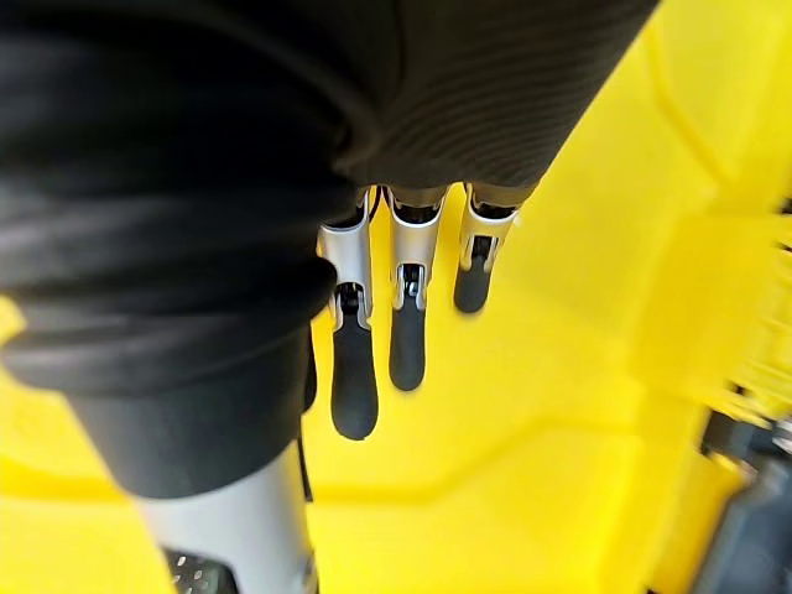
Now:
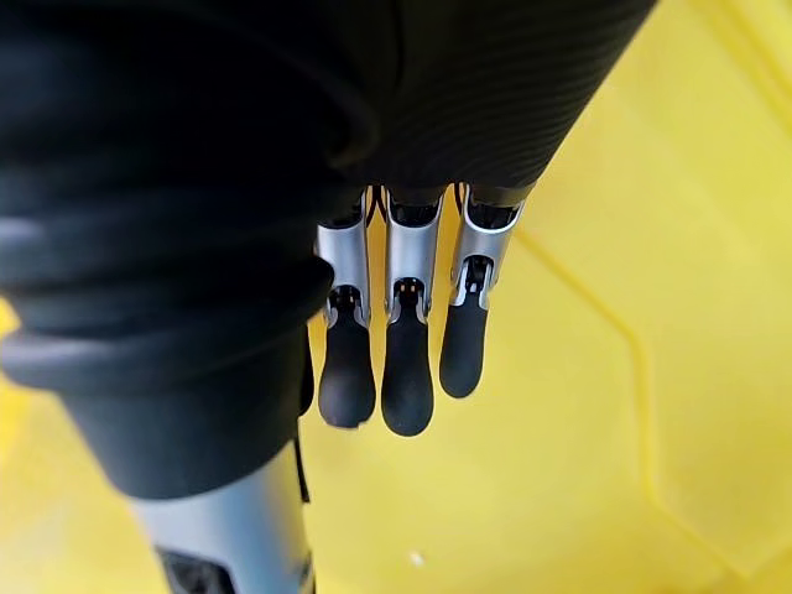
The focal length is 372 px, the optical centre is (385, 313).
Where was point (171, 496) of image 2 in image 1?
on the gripper
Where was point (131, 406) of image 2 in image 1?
on the gripper
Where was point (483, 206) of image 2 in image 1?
on the gripper
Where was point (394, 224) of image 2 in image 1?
on the gripper
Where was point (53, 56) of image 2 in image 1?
on the gripper
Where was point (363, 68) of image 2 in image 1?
on the gripper
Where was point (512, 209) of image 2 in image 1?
on the gripper
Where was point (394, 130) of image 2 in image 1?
on the gripper
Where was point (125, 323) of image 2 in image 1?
on the gripper
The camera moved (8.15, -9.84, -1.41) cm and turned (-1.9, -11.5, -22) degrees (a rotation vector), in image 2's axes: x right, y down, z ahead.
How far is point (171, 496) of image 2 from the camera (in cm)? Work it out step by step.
Same point in image 1: it moves with the camera, so can't triangulate
Depth ~ 5.4 cm
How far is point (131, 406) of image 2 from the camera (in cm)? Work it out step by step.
Same point in image 1: it moves with the camera, so can't triangulate
Depth ~ 5.0 cm
